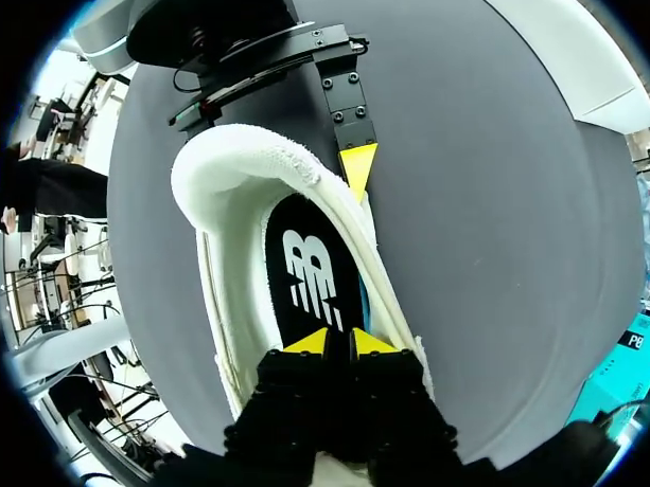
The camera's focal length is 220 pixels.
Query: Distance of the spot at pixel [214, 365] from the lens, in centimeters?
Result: 18.7 cm
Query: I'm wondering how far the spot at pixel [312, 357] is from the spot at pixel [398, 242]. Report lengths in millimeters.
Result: 102 mm
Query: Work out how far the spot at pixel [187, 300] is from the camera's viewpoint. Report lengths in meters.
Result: 0.188 m
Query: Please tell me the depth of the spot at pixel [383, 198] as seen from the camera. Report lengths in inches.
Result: 6.0 in
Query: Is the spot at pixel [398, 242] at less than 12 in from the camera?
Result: yes
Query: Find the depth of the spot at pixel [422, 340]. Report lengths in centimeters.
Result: 15.1 cm
